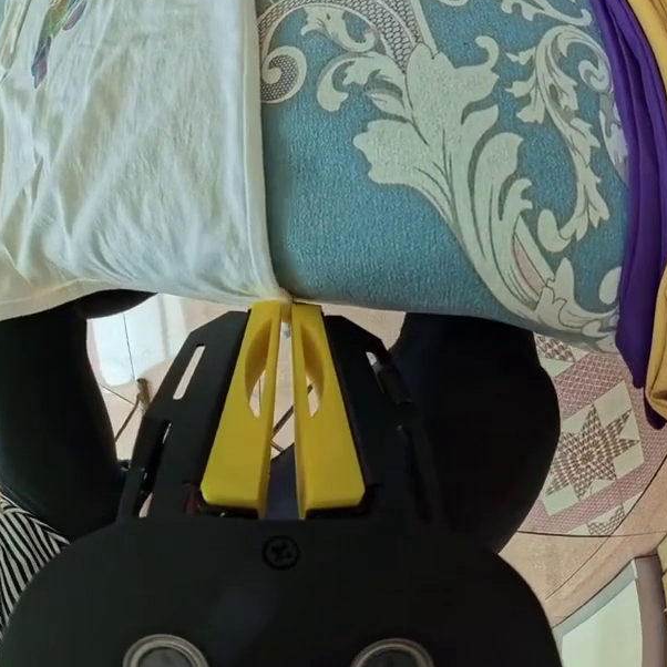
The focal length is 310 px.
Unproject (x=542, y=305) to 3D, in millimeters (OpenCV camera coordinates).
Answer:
(117, -14, 154)

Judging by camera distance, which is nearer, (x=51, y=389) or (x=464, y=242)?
(x=464, y=242)

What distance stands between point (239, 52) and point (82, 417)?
567mm

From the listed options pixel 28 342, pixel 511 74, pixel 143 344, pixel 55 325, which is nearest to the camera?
pixel 511 74

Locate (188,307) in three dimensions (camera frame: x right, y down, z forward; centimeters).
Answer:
(-55.8, -9.9, 111.5)

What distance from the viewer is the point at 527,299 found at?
0.155 meters

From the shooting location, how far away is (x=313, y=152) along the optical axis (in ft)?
0.530

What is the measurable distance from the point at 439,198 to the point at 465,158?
2.5 cm

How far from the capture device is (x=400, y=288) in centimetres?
17.9

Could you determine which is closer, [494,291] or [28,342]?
[494,291]

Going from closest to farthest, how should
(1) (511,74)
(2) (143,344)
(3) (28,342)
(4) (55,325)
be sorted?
(1) (511,74)
(3) (28,342)
(4) (55,325)
(2) (143,344)

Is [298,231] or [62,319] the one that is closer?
[298,231]

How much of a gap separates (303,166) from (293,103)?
0.137 feet

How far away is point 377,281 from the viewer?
0.182 metres

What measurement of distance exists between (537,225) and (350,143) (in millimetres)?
107

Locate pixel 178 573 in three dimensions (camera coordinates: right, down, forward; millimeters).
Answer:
(-24, 42, 40)

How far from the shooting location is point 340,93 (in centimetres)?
14.5

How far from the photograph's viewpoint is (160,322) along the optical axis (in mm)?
1205

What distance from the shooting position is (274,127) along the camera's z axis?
0.536 ft

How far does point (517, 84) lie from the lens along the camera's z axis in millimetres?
115

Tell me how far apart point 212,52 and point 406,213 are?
167 millimetres

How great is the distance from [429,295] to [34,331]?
1.872ft

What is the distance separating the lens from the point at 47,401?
35.4 centimetres
